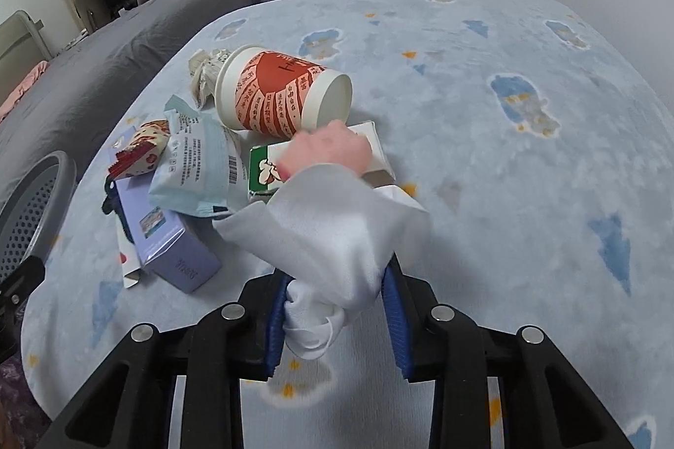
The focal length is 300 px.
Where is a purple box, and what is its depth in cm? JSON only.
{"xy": [169, 246], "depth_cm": 13.5}
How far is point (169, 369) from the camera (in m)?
0.060
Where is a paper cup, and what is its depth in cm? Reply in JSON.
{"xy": [273, 93], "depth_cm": 18.6}
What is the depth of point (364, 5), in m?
0.399
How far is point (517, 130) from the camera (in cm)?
19.8
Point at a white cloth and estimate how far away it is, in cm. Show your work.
Location: (333, 231)
Endpoints: (294, 176), (372, 303)
Apparent span = sqrt((372 - 294)^2 + (303 - 176)^2) = 149 px
Real span: about 5.3 cm
Distance = focal length * real span / apparent span = 300 * 5.3 / 149 = 10.7 cm
